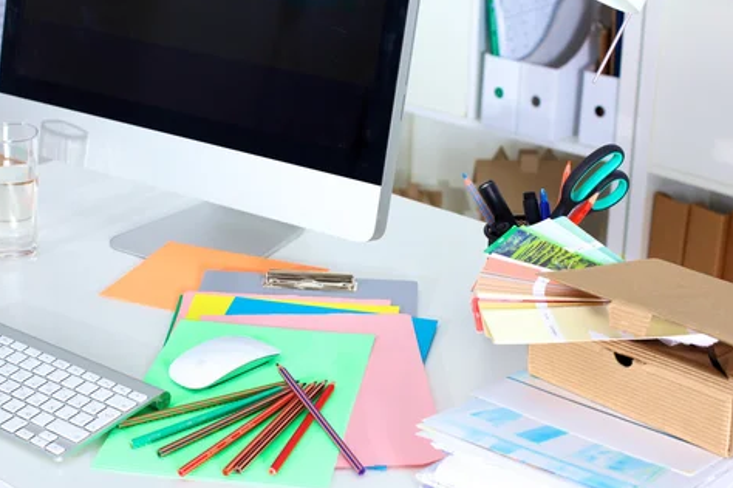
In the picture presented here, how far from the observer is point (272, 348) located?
46.0 inches

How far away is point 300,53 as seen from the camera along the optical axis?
1294mm

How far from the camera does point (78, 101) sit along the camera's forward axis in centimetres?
147

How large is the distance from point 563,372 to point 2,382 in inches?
20.5

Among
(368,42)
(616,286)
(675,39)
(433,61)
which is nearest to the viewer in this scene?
(616,286)

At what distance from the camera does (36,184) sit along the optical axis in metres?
1.43

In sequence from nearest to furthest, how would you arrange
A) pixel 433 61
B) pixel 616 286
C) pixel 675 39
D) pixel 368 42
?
pixel 616 286, pixel 368 42, pixel 675 39, pixel 433 61

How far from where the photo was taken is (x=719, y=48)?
2.23 m

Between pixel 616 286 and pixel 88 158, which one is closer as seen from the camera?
pixel 616 286

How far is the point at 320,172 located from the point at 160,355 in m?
0.26

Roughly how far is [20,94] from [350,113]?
506 millimetres

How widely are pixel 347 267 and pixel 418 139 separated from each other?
1770 mm

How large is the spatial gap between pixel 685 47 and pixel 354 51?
1.22 m

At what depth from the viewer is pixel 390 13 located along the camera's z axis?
48.4 inches

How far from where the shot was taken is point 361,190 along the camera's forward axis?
1.25 metres

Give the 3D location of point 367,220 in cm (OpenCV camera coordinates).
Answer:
(0, -3, 125)

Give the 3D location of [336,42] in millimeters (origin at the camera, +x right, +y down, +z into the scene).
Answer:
(-32, -216, 1265)

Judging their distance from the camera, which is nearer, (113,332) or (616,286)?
(616,286)

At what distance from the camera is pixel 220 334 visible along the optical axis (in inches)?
47.9

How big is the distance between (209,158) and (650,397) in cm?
63

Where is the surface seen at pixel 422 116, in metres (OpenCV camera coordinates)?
(0.14, -0.32, 2.94)

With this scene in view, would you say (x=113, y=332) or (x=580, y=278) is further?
(x=113, y=332)

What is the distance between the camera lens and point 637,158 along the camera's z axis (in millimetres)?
2404
